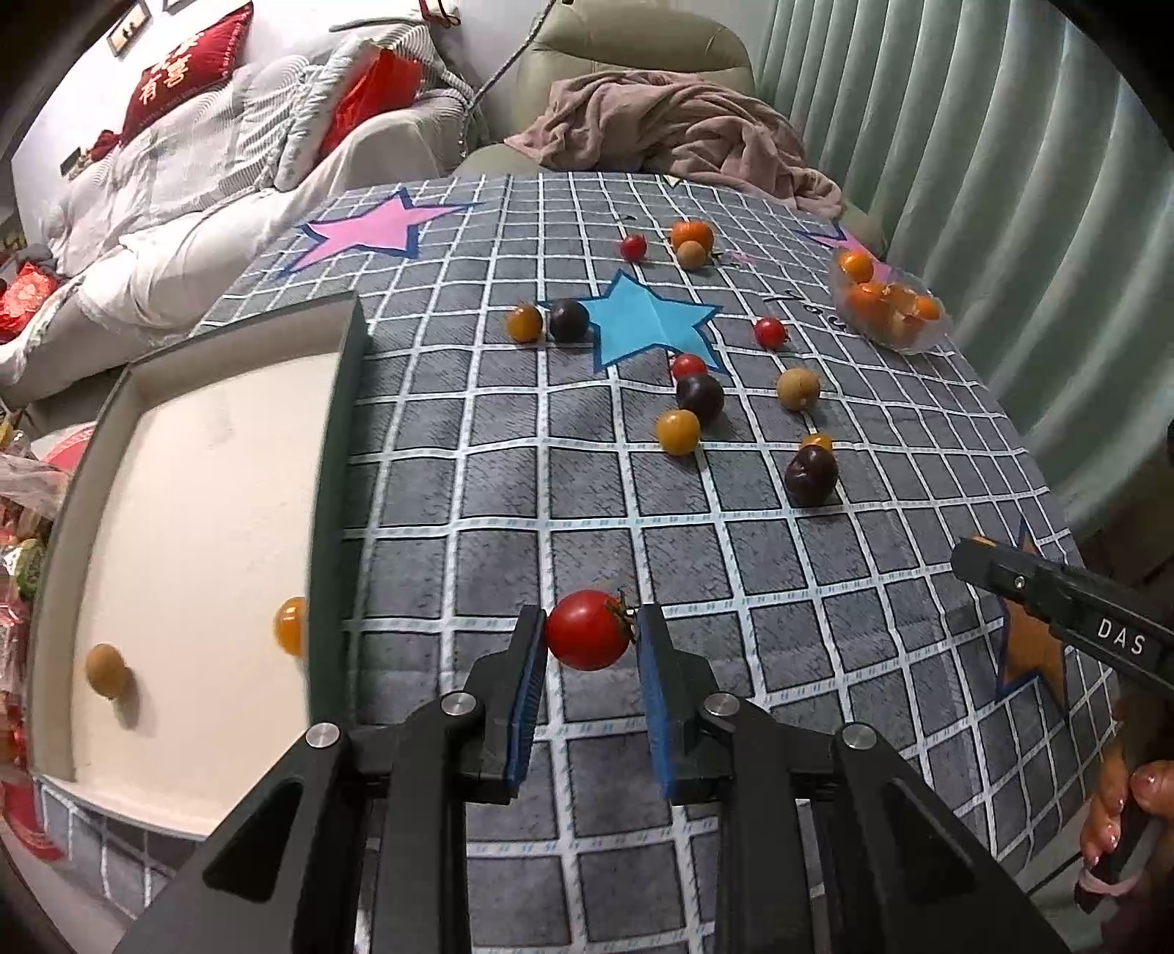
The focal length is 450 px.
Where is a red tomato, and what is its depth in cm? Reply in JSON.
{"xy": [588, 634], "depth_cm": 11.0}
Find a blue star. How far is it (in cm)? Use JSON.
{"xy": [633, 319], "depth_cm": 28.8}
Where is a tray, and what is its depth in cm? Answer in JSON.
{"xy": [202, 511], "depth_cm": 17.2}
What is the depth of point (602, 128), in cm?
67.5
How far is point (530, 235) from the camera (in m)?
0.36
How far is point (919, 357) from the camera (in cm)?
32.5
